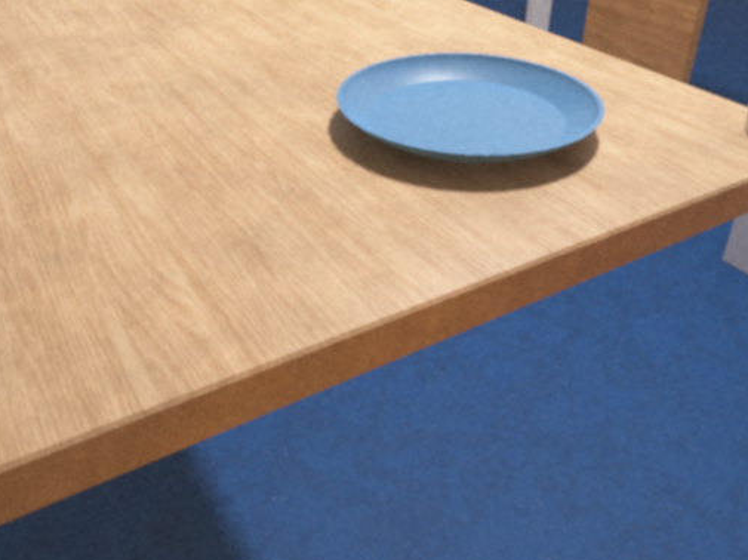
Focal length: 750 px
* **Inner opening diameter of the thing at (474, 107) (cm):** 18.1 cm
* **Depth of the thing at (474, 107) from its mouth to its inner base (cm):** 1.5 cm
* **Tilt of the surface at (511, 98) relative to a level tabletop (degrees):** 0 degrees
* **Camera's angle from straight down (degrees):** 54 degrees
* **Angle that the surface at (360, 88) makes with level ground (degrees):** 37 degrees
